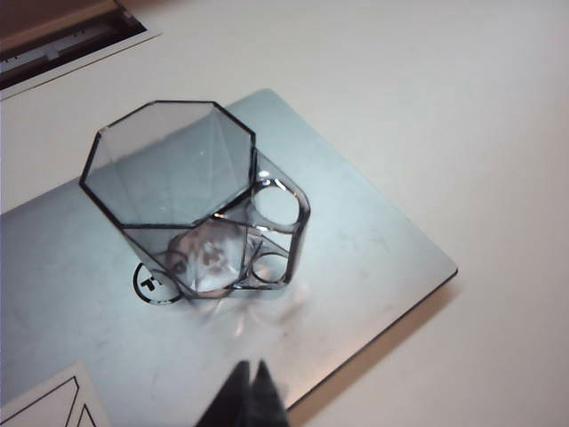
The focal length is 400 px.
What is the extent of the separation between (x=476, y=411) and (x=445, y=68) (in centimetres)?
32.0

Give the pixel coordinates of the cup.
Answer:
(192, 205)

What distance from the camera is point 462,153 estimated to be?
13.86 inches

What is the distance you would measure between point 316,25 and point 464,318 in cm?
34.4

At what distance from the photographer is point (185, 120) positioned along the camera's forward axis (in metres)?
0.21

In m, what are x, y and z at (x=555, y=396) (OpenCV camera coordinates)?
(0.162, 0.112, 0.248)

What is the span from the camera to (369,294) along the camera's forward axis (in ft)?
0.86

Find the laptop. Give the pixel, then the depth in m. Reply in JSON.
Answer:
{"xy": [355, 259], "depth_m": 0.275}

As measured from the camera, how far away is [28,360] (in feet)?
0.78

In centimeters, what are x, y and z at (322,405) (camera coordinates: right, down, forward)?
(1.8, 11.5, 24.5)

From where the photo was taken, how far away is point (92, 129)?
0.36 meters

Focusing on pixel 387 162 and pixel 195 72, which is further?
pixel 195 72

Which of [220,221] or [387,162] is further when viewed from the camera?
[387,162]

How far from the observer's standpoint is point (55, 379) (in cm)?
23.2

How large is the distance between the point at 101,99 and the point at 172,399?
28.9 centimetres

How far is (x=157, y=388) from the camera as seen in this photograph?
0.23 meters

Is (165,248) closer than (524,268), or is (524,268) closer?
(165,248)

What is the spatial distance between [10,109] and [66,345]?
25.7 cm

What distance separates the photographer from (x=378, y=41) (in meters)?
0.44
